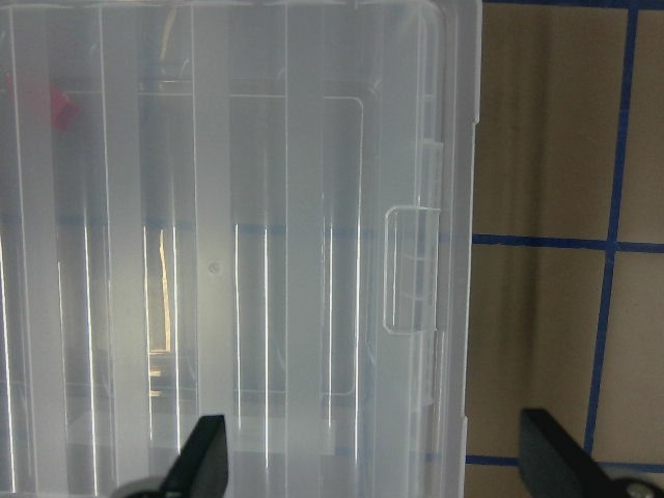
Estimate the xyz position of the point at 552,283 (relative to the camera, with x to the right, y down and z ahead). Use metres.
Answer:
(0.226, 0.034, 0.496)

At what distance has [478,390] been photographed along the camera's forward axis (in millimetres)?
514

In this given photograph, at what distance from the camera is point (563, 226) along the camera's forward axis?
19.25 inches

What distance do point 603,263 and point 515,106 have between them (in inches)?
7.24

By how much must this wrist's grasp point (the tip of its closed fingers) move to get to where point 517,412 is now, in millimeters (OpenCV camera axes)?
(185, 116, 355)

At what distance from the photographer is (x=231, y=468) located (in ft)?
1.290

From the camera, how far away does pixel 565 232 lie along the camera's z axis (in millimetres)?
490

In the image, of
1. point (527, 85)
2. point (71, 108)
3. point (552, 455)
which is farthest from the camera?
point (527, 85)

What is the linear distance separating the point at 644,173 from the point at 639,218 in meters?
0.045

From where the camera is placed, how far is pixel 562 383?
50.9 centimetres

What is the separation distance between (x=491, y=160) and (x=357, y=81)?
0.654 ft

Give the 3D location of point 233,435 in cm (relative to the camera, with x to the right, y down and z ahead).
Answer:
(-8.1, 15.0, 39.2)

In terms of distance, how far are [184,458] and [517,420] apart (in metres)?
0.478

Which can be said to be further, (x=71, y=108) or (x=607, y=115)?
(x=607, y=115)

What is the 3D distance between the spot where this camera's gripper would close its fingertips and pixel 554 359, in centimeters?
41.3

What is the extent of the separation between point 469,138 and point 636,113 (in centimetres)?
26.7

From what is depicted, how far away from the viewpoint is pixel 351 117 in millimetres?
355

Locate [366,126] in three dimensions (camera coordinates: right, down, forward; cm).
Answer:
(2.4, -9.1, 35.3)

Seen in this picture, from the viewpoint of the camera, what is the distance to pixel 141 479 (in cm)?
38.0

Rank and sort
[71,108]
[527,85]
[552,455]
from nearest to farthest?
[552,455] → [71,108] → [527,85]

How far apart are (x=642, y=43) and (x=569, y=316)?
0.279m

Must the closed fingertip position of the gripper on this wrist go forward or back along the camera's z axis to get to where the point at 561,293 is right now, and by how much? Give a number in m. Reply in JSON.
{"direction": "forward", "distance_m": 0.337}

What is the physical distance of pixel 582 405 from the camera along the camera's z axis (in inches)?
20.12

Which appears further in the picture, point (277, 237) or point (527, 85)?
point (527, 85)

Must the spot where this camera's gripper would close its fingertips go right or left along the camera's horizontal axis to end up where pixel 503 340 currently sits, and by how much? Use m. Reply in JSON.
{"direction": "right", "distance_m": 0.167}

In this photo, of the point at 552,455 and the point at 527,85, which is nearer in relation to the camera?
the point at 552,455

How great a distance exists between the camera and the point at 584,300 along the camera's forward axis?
0.497m
